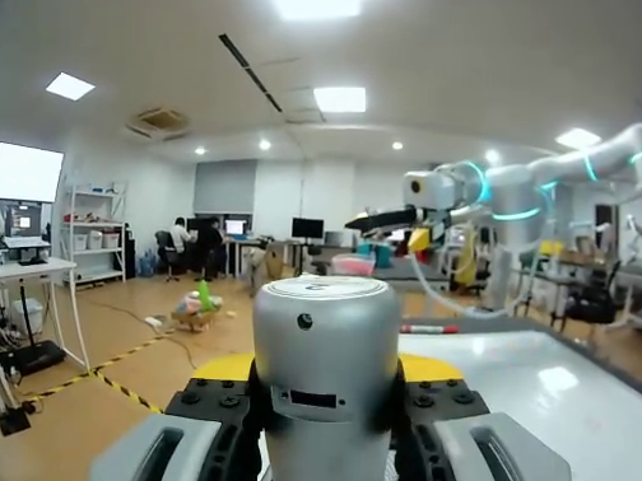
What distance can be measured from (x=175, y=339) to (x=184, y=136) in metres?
3.581

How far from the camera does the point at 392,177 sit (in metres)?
5.144

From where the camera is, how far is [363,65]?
89.36 inches

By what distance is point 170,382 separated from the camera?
138.4 cm

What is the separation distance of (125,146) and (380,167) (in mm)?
5017

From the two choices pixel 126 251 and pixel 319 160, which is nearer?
pixel 126 251

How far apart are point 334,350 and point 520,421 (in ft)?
1.131

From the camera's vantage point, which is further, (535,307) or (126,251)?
(126,251)

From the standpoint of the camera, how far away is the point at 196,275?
4942 millimetres

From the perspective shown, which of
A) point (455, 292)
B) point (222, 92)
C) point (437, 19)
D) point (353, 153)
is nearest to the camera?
point (437, 19)

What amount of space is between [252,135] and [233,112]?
0.765 m

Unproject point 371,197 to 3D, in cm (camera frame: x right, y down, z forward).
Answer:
(98.5, -83.9, 519.9)

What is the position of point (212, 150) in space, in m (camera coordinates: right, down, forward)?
(-2.133, -1.740, 4.759)

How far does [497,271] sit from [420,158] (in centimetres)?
352.6

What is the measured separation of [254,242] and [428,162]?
383.7 cm

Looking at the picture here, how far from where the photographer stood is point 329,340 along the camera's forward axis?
0.071 meters

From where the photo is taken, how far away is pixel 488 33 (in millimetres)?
1387

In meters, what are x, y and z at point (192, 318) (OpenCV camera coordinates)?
(-1.166, 0.708, 2.185)

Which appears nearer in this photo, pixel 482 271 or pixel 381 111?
pixel 381 111

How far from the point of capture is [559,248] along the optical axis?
3280 mm

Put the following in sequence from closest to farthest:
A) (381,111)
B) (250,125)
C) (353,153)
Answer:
(381,111) < (250,125) < (353,153)

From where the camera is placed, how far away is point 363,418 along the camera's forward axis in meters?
0.072

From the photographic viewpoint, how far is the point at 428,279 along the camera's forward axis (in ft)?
4.763
